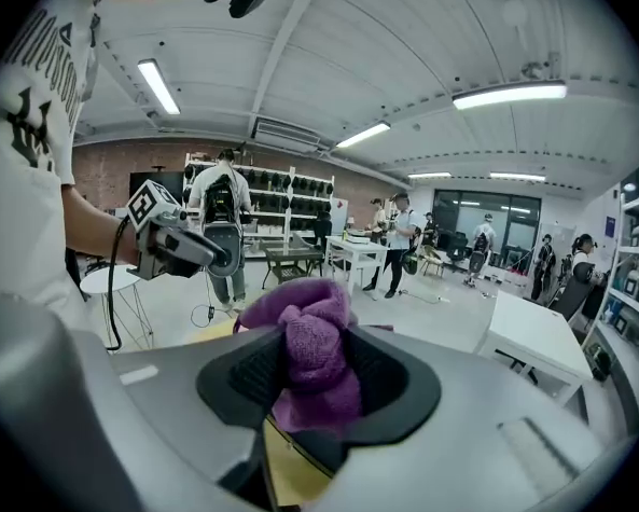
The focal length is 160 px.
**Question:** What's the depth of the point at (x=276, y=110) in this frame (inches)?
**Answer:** The camera is 86.6 inches from the point at (x=276, y=110).

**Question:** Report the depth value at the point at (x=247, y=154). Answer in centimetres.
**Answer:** 276.0 centimetres.

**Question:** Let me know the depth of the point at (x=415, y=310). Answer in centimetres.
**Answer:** The camera is 210.8 centimetres from the point at (x=415, y=310).

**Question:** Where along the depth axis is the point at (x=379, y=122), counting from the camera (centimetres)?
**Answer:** The camera is 182.6 centimetres from the point at (x=379, y=122).

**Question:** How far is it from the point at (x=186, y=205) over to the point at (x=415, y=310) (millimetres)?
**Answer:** They're about 4117 millimetres apart.

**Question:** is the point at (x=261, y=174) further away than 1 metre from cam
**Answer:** yes

